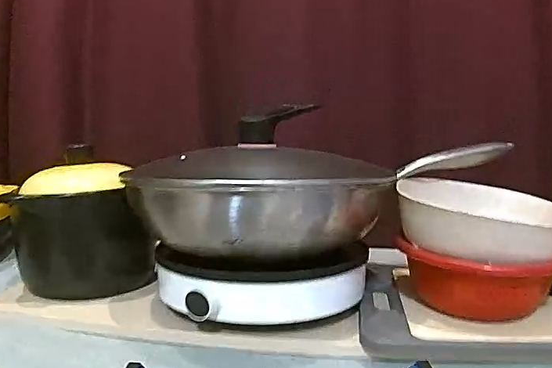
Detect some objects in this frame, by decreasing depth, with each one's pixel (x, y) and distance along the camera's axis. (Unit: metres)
1. white portable stove: [200, 290], 0.484 m
2. stainless steel wok: [250, 201], 0.442 m

